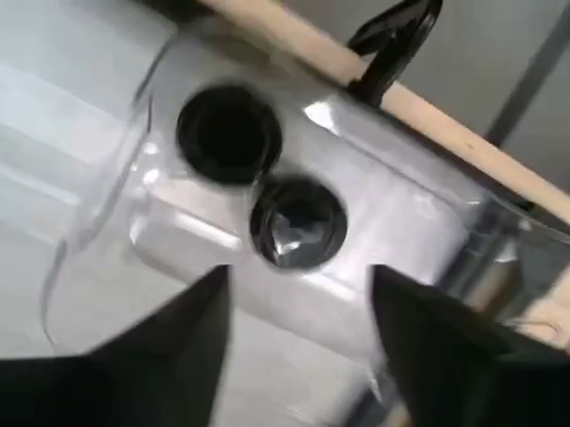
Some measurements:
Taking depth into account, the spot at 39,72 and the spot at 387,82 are 0.220 m apart.
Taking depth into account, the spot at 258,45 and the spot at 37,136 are 0.158 m apart.
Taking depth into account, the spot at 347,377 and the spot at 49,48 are 0.329 m apart.
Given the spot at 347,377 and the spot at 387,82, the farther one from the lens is the spot at 347,377.
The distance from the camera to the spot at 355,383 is 0.328 m.
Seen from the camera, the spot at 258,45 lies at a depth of 0.243 m.
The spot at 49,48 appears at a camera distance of 0.235 m.
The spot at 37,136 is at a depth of 0.247 m.
